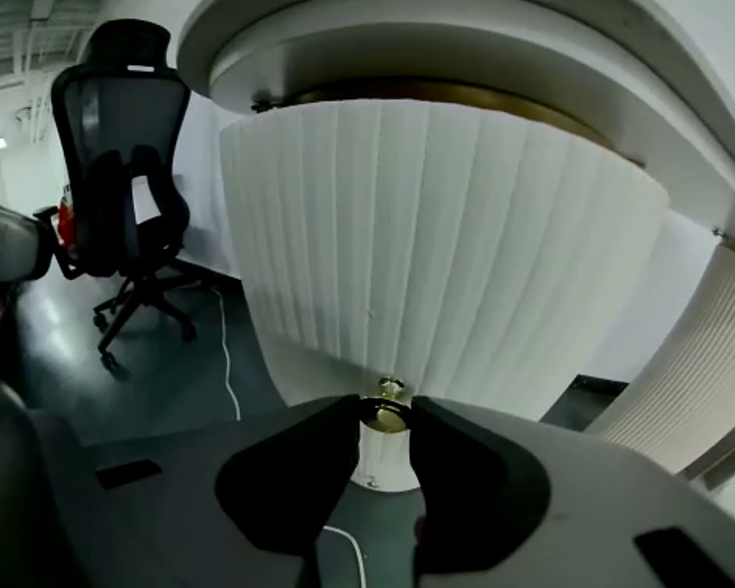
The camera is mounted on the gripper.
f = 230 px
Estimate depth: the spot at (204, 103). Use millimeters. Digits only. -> 695
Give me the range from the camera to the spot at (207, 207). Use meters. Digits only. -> 0.964
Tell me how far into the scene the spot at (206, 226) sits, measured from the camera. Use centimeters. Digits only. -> 102.9
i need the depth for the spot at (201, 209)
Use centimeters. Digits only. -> 98.8
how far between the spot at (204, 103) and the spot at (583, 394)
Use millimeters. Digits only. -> 1857
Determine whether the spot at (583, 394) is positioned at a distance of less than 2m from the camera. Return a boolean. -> true
